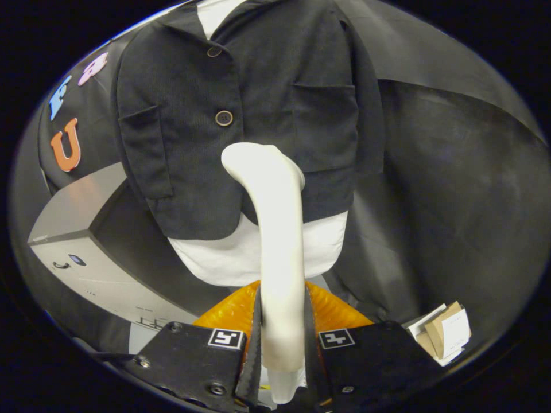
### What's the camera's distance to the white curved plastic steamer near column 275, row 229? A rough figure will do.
13 cm.

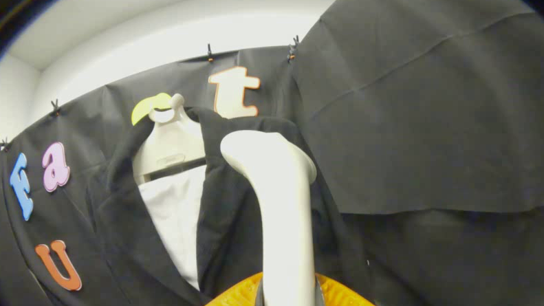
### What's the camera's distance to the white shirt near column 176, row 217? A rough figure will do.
28 cm.

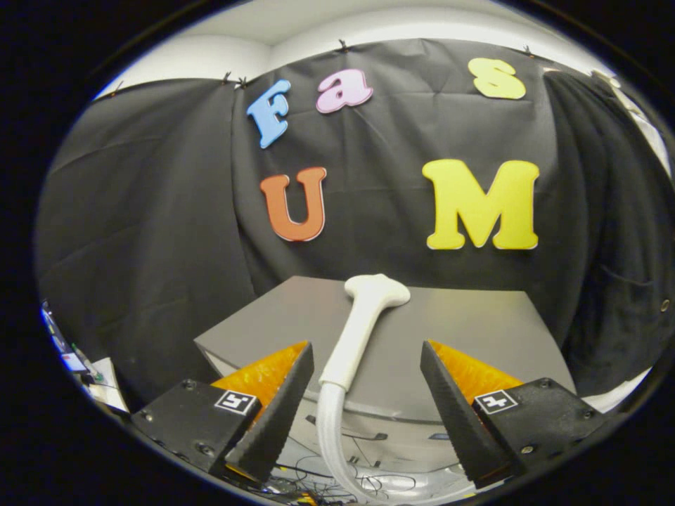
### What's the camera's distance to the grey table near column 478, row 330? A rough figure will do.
27 cm.

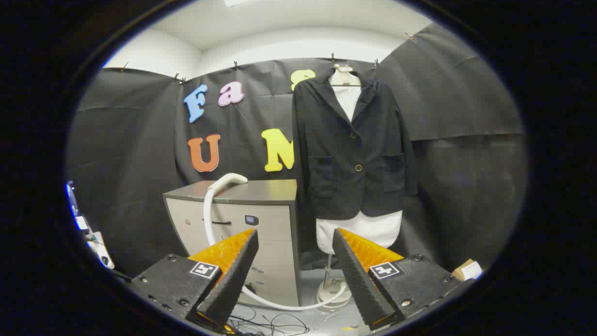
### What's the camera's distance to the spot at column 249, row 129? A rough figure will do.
103 cm.

